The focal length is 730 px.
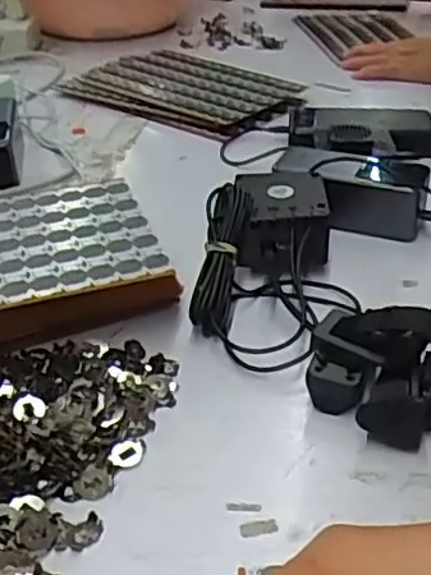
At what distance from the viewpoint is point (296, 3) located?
126.4 cm

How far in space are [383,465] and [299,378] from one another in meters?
0.084

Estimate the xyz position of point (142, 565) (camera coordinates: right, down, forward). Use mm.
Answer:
(-36, 140, 365)

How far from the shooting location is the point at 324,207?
0.543 metres

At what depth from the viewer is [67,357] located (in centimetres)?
49.0

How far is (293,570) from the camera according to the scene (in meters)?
0.280

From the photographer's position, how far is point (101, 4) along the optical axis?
44.54 inches

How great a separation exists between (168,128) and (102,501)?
0.532 metres

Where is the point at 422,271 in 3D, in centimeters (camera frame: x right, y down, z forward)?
(16.5, -1.3, 57.1)

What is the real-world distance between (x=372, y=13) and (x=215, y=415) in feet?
3.166

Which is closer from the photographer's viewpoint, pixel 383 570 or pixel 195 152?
pixel 383 570

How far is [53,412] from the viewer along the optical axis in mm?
426

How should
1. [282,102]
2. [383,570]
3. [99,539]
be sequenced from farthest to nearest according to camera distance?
[282,102]
[99,539]
[383,570]

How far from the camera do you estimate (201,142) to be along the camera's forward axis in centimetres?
79.7

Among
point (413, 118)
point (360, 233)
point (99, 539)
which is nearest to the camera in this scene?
point (99, 539)

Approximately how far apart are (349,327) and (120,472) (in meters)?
0.158

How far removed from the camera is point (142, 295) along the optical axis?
0.494m

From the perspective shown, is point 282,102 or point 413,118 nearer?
point 413,118

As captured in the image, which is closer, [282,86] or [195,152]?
[195,152]

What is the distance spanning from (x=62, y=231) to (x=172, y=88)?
44.1cm

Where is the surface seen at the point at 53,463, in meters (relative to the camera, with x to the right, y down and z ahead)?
(-0.088, 0.096, 0.400)

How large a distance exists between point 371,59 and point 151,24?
15.49 inches

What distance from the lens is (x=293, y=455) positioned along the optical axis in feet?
1.387
